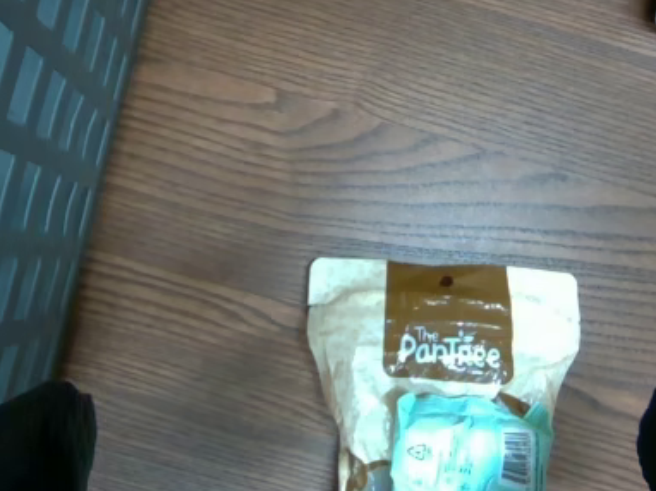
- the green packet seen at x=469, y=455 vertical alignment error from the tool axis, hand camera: 152 millimetres down
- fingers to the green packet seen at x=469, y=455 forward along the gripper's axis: 122 millimetres
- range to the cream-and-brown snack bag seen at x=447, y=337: 297 millimetres
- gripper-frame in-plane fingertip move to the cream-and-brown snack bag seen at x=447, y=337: 49 millimetres right, 115 millimetres down
